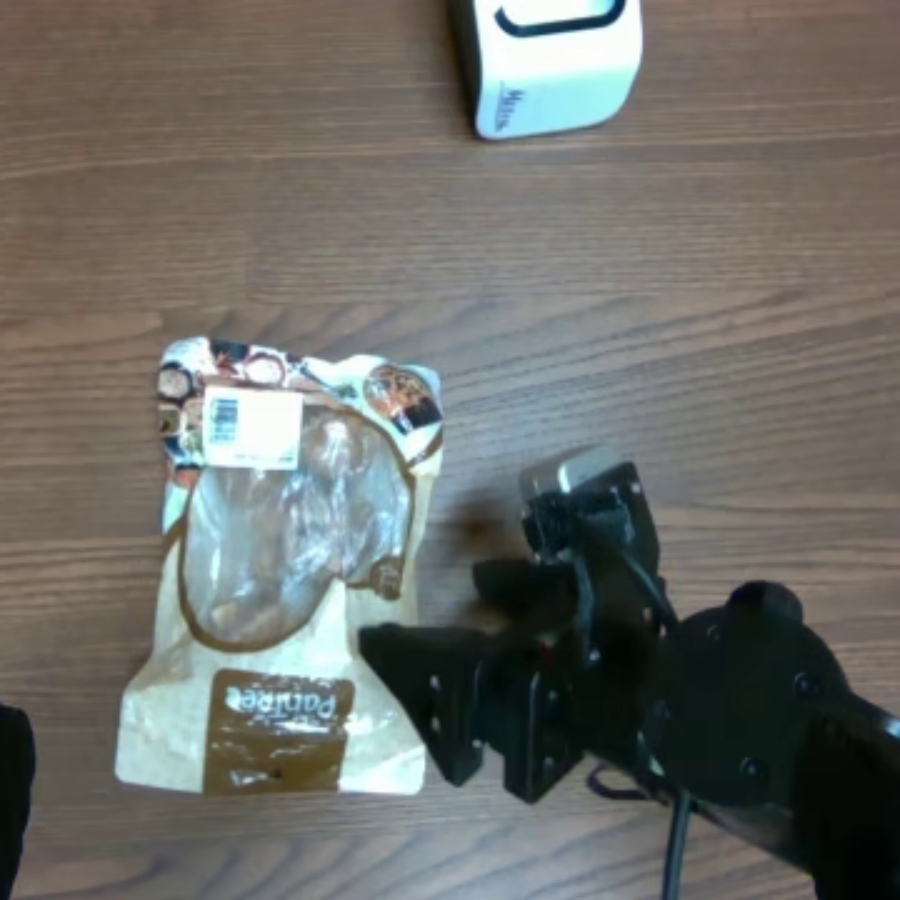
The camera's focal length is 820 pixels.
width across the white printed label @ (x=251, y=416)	4.8 cm
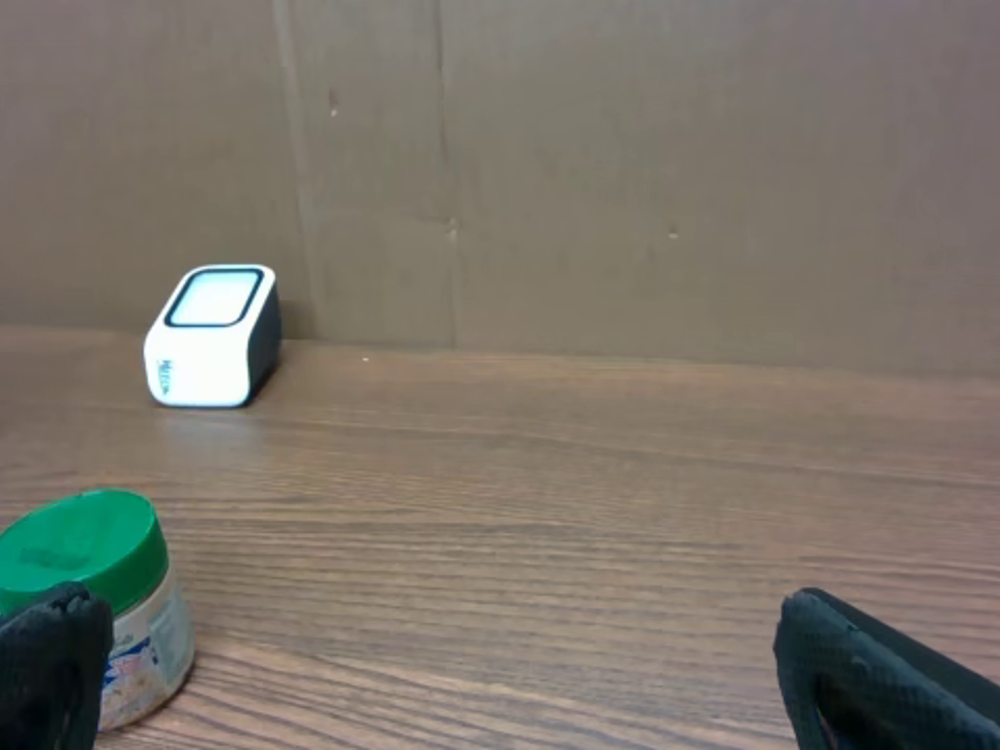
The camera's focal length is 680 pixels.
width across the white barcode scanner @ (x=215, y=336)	11.1 cm
